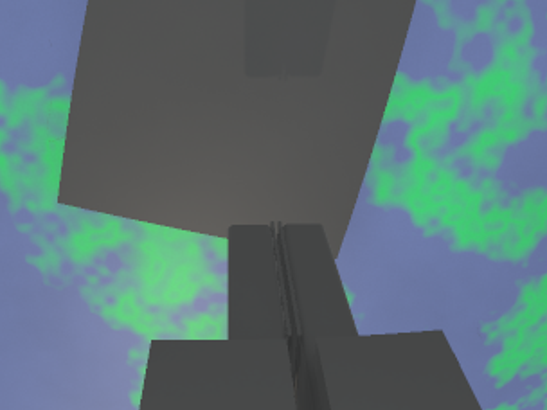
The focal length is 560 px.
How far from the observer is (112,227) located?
0.193 metres

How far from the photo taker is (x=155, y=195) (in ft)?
0.594

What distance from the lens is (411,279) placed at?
213 mm

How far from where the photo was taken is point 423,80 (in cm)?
18.1

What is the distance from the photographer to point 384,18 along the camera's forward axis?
0.164m

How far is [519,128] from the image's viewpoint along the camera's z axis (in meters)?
0.192

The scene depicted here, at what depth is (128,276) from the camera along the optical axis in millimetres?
201

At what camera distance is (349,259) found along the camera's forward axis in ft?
0.677
